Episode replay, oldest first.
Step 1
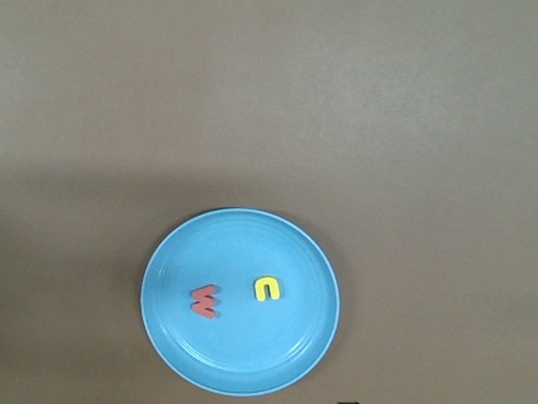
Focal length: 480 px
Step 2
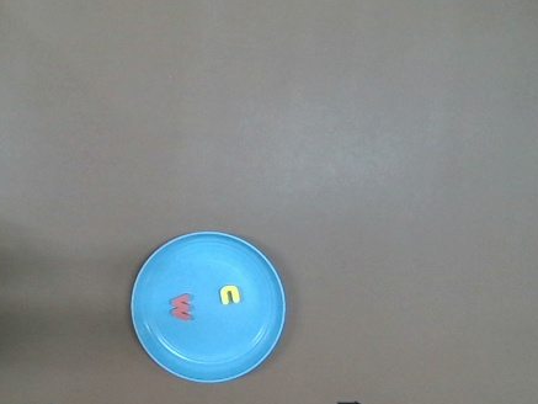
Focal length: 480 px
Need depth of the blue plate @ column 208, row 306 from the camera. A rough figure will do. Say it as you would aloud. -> twenty-four inches
